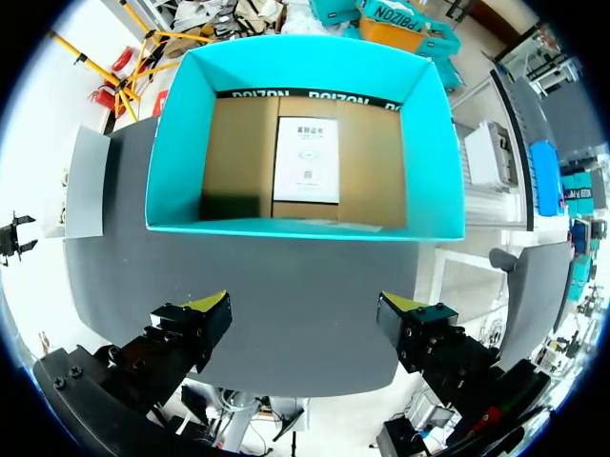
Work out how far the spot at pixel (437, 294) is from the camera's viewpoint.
Estimated at 1.129 m.
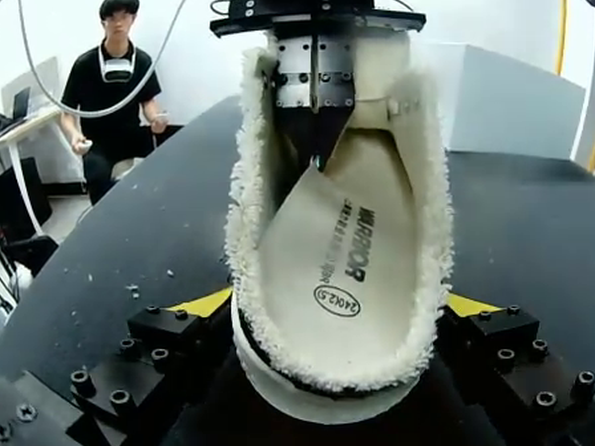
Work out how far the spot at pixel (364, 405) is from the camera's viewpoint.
Estimated at 0.069 m.
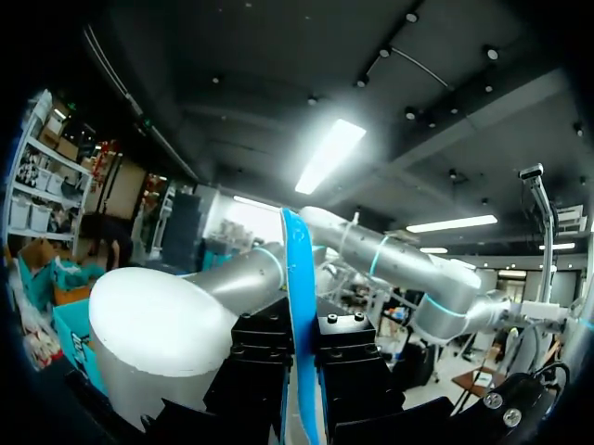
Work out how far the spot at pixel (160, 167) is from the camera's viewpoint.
Estimated at 4.128 m.
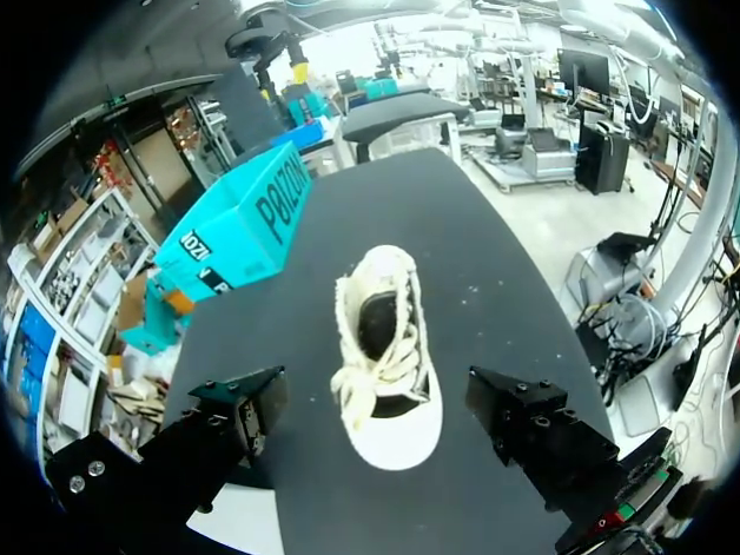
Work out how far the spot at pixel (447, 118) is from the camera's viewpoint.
Estimated at 1.073 m.
